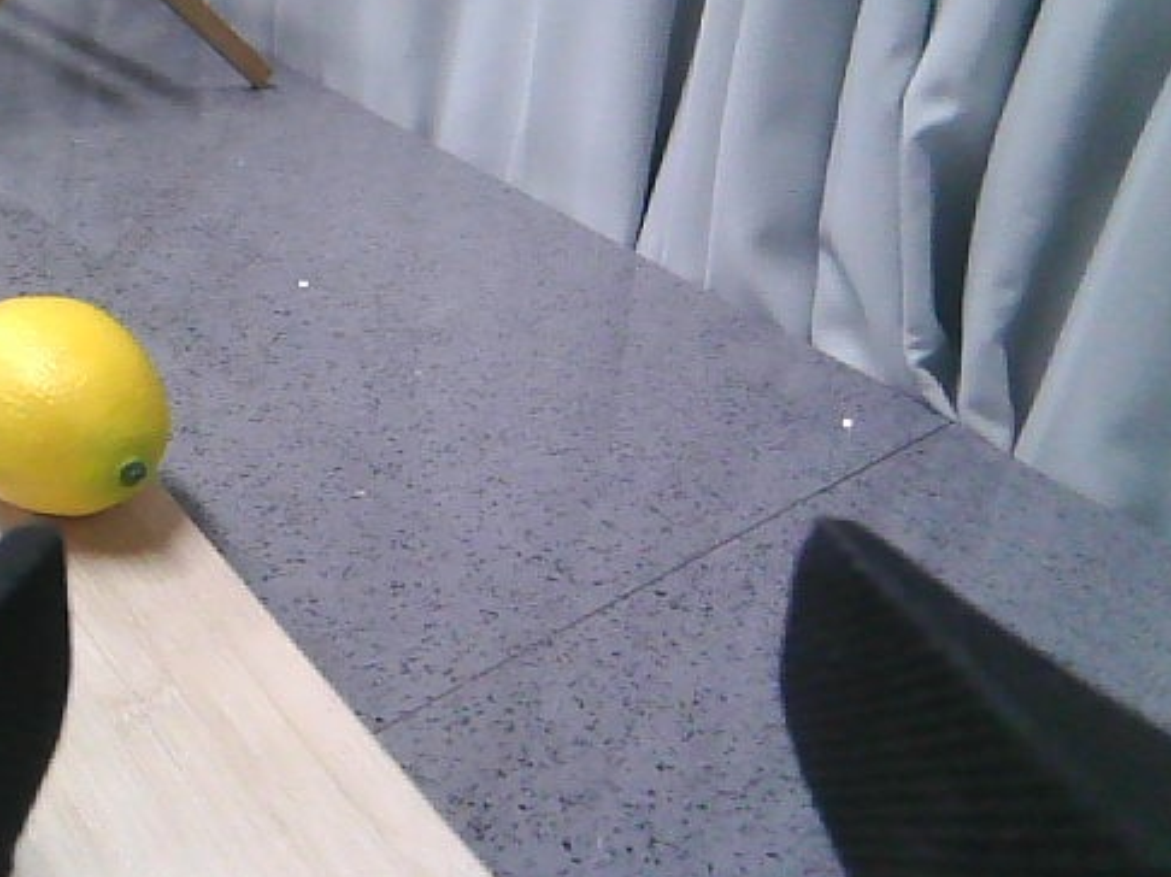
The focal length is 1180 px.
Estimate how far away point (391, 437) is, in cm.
48.1
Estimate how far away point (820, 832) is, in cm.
33.3
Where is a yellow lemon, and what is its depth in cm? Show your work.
Position in the image: (46, 391)
Opposite edges: (50, 297), (50, 511)
Span in pixels = 511 − 297 = 214 px
Real span ≈ 6.8 cm
Depth = focal length × real span ÷ span in pixels = 1180 × 6.8 ÷ 214 = 37.5 cm
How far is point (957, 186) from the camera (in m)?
0.514
